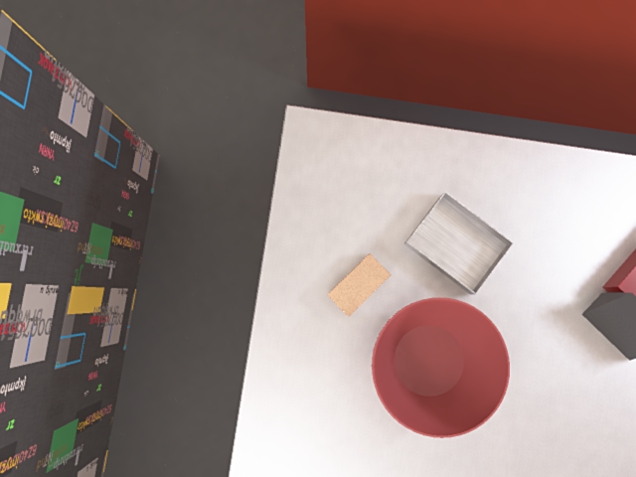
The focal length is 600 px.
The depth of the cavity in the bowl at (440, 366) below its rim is 8.4cm.
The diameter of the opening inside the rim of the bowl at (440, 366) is 18.3cm.
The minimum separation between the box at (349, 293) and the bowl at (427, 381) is 5.2cm.
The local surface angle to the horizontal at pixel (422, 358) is 0°.
